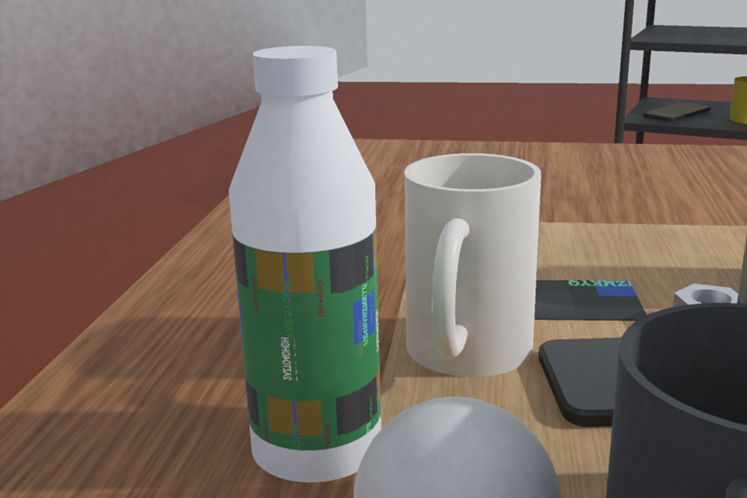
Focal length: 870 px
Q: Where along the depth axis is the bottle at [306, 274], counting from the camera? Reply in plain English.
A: The camera is 31.4 centimetres from the bottle at [306, 274].
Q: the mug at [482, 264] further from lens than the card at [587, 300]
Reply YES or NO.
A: NO
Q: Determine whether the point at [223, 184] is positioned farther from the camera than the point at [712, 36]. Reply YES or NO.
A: YES
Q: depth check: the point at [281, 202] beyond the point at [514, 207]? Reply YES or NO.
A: NO
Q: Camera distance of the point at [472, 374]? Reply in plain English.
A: It's 42.2 centimetres away.
